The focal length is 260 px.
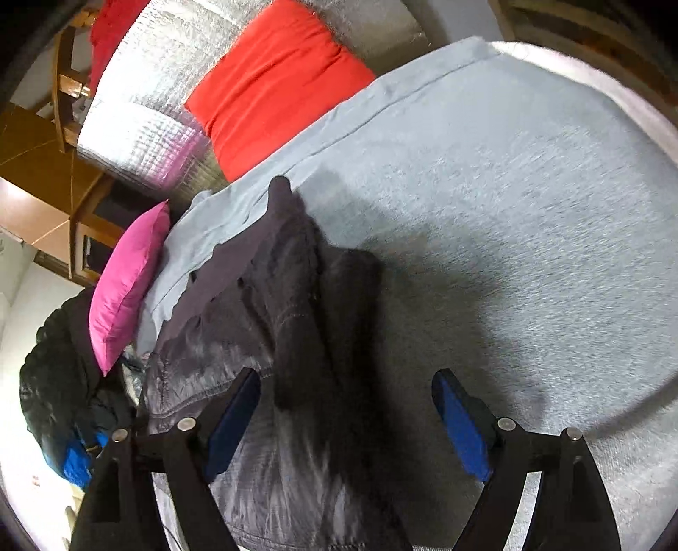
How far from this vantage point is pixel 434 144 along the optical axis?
18.9 centimetres

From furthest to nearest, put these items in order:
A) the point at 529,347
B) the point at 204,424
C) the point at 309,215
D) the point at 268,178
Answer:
the point at 268,178 → the point at 309,215 → the point at 529,347 → the point at 204,424

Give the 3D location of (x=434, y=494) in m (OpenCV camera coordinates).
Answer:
(0.046, 0.102, 0.100)

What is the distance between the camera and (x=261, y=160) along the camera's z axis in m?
0.435

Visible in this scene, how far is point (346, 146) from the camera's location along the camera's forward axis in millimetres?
274

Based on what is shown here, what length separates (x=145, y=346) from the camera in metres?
0.551

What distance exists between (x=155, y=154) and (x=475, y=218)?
0.898 metres

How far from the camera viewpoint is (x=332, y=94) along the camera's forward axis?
36.1cm

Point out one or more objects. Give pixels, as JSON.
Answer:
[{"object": "silver foil panel", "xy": [157, 98]}]

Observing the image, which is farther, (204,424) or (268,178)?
(268,178)

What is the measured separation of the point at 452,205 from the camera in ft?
0.525

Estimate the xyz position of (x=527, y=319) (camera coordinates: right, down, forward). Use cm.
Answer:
(9.4, 1.2, 11.1)

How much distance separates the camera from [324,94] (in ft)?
1.192

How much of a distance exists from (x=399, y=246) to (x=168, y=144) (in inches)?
32.13

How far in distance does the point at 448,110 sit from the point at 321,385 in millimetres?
258

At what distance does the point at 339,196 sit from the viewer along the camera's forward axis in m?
0.240

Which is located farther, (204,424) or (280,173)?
(280,173)

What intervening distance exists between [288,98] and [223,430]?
1.708ft
